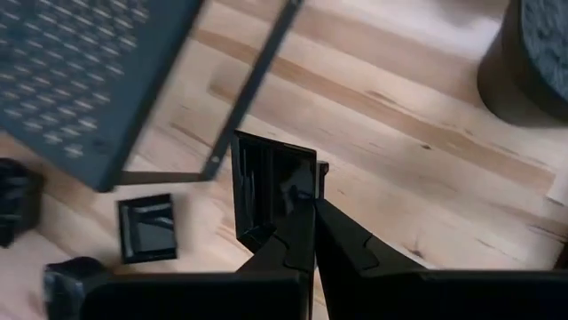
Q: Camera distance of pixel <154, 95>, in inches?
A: 5.9 in
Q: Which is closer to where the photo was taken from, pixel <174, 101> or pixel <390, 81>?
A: pixel <390, 81>
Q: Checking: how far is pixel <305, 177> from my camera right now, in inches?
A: 4.5 in
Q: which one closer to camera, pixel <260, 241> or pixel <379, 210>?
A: pixel <260, 241>
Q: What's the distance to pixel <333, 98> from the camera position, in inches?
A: 10.3 in
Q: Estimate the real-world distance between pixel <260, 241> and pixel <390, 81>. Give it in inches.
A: 7.5 in
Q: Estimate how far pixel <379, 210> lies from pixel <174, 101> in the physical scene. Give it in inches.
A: 8.9 in
